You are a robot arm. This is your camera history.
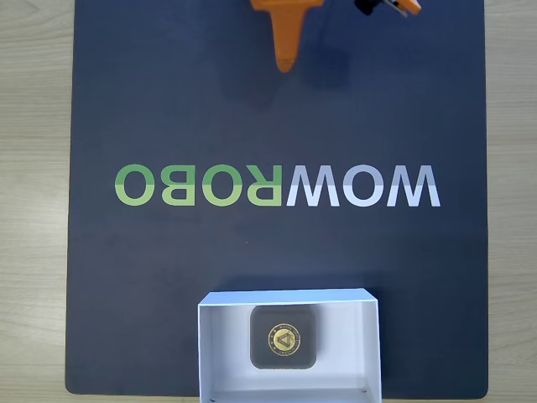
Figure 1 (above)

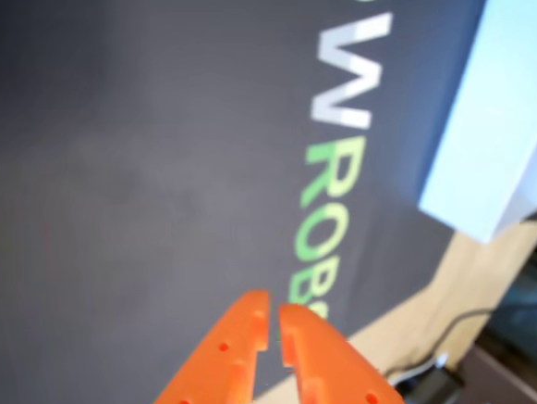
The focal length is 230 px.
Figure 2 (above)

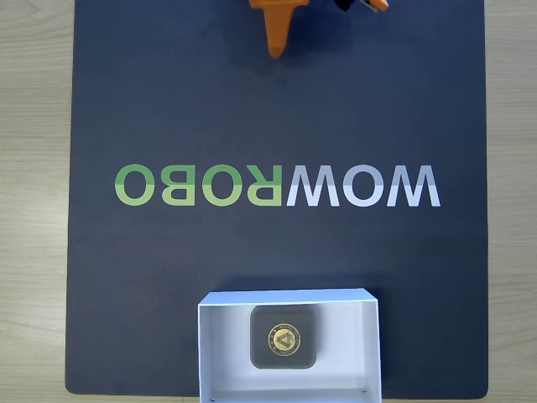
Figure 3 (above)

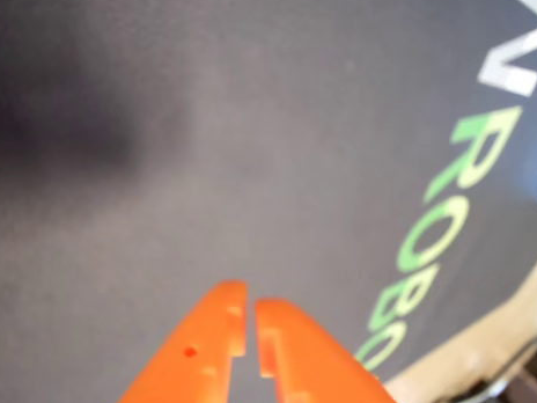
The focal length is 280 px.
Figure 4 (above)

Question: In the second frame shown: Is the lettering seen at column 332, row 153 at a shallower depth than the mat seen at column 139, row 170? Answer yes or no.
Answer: no

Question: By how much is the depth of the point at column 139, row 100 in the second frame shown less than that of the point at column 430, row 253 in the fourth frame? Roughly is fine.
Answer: 26 cm

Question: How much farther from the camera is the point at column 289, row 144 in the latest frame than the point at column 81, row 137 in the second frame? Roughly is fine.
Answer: 7 cm

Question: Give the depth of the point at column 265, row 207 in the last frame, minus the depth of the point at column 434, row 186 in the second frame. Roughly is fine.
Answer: -8 cm

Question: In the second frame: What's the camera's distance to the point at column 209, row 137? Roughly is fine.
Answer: 13 cm

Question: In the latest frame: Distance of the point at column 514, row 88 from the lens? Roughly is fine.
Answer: 27 cm

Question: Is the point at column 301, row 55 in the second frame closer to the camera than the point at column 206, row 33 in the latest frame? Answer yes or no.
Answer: no

